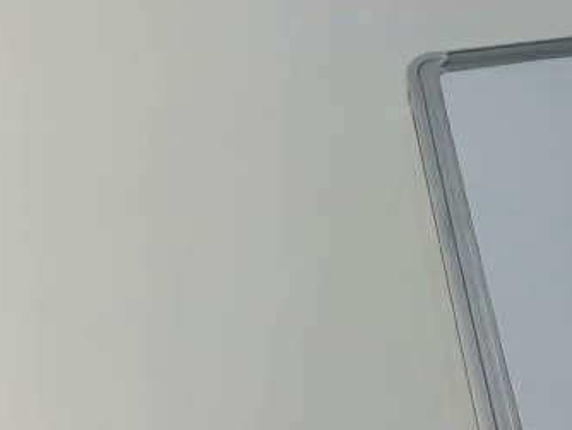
In the actual world, the surface at (x=360, y=381) is how far from the surface at (x=425, y=293)? Report lengths in cm. 5.8
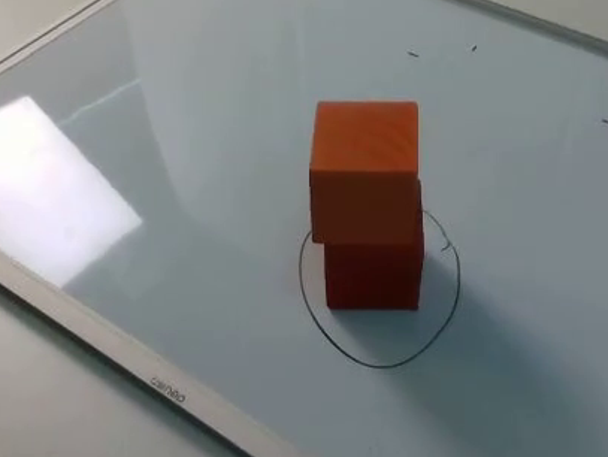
In the actual world, the surface at (x=317, y=359) is how far from the surface at (x=320, y=212)? Report lengths in cm. 8.1
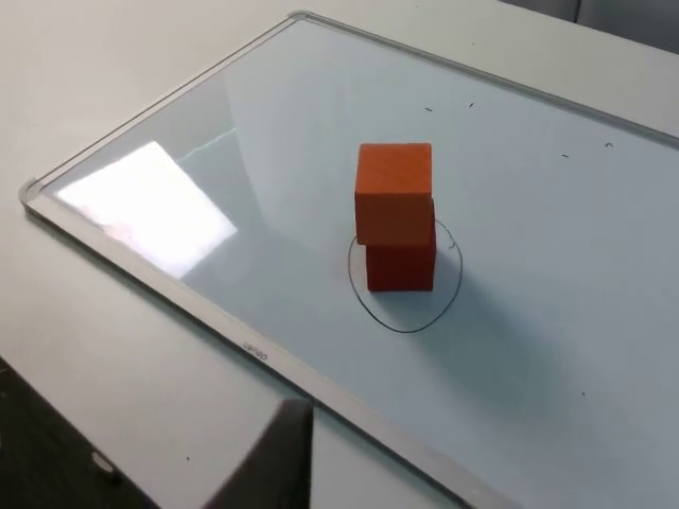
In the actual world, the surface at (x=41, y=287) is how far from the surface at (x=560, y=189)? Report lengths in cm. 42.8
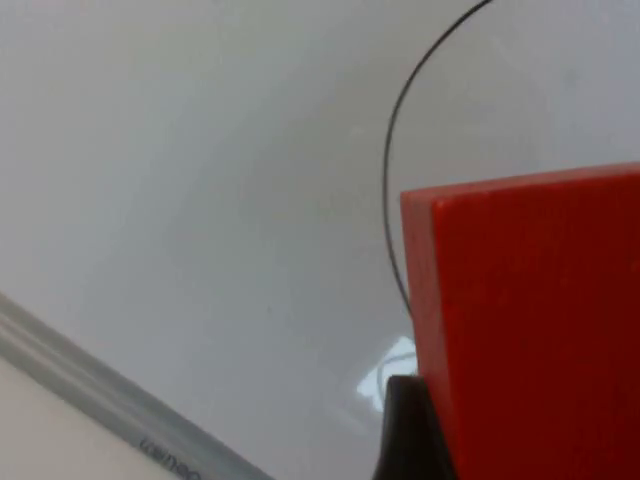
In the actual world, the surface at (x=532, y=248) is how far from the surface at (x=298, y=305)? Report lengths in cm. 9.8
